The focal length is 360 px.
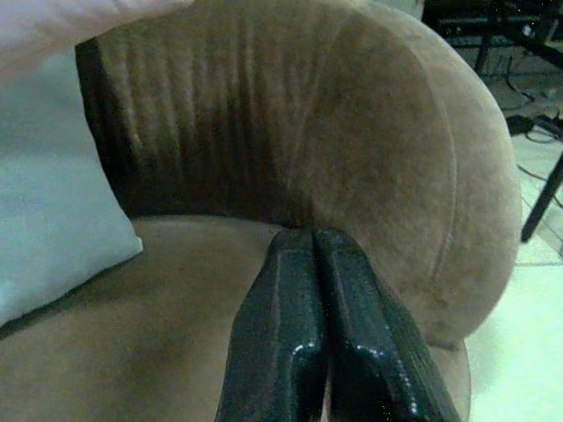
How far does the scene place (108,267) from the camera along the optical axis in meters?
0.50

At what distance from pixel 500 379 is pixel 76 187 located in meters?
0.83

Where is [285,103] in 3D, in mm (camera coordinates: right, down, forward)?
(2, -145, 494)

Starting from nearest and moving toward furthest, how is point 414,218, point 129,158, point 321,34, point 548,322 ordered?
point 414,218
point 321,34
point 129,158
point 548,322

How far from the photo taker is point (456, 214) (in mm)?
329

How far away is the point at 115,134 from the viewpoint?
1.808 ft

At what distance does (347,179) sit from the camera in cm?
43.7

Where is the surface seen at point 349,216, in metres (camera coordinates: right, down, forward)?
(0.081, 0.012, 0.440)

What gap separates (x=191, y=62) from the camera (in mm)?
517

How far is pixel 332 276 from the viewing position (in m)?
0.07

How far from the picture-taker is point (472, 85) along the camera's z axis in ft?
1.20

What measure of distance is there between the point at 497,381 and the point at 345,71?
0.68 m

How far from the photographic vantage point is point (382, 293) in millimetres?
66

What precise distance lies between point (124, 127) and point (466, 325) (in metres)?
0.53

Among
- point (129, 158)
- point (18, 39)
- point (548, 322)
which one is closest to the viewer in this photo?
point (18, 39)

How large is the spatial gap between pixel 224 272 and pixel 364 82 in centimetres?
30.6

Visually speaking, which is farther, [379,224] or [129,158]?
[129,158]

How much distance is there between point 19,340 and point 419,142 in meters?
0.50

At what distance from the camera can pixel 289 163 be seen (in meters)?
0.51

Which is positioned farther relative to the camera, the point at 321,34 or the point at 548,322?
the point at 548,322

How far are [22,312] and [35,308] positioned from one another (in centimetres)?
1.9

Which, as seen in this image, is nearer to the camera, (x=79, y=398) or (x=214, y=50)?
(x=79, y=398)

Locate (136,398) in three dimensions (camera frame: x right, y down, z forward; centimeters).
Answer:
(-15.2, 19.6, 36.1)
